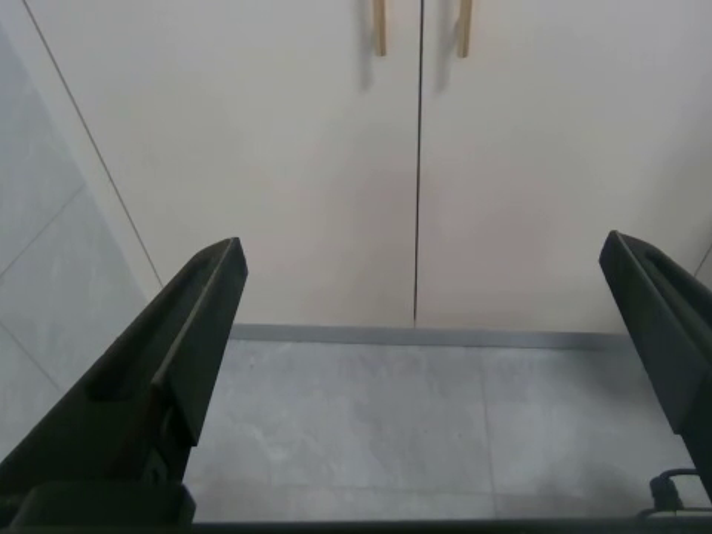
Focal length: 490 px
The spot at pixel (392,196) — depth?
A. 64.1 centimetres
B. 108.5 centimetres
A. 64.1 centimetres
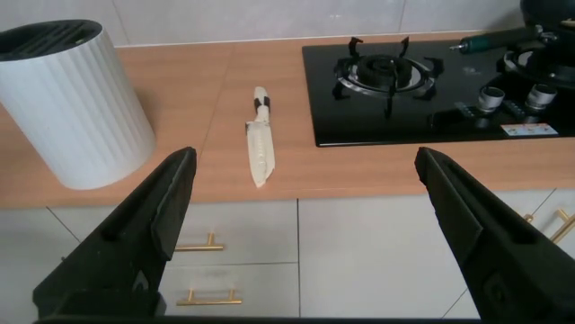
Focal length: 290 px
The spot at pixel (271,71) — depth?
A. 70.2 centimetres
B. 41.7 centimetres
A. 70.2 centimetres
